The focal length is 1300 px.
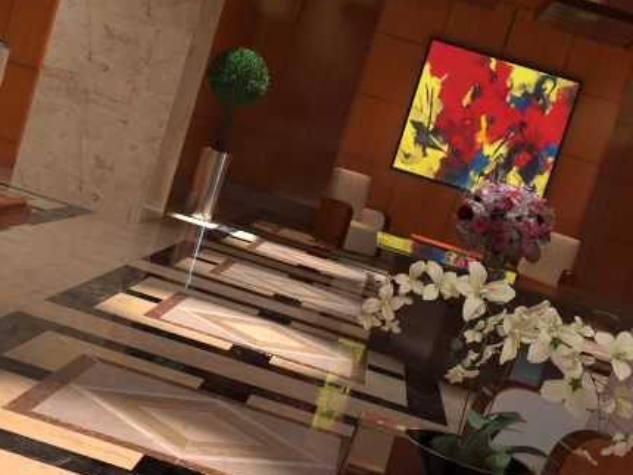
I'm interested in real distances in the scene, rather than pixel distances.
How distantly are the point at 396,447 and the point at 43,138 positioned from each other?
30.2 ft

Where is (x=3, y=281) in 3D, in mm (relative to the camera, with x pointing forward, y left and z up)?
(7205, 1746, -246)

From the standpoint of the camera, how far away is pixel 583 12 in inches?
546

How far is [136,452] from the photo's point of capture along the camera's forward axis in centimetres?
467

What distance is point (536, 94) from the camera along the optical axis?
658 inches

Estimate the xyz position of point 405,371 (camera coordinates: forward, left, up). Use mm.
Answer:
(8389, -571, -863)

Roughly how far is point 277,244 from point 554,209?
4.27 metres

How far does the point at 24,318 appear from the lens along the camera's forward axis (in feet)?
21.0

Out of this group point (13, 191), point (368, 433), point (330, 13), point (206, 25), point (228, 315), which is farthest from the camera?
point (330, 13)

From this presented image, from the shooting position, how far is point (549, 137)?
1673cm

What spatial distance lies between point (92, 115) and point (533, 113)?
656 cm

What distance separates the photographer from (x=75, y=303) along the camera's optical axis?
7.21m

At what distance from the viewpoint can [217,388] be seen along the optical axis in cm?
615

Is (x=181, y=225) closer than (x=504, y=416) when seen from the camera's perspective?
No

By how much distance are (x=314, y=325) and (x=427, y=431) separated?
19.1ft

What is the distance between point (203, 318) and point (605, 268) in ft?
39.4

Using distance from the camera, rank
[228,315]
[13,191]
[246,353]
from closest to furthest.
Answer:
[246,353] < [228,315] < [13,191]

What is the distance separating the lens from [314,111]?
19115 mm

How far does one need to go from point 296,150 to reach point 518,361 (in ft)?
35.8

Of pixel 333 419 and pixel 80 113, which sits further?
pixel 80 113

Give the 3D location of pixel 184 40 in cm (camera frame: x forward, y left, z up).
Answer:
(1225, 123, 184)

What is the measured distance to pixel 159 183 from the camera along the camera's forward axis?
1291cm

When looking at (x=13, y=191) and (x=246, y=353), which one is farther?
(x=13, y=191)
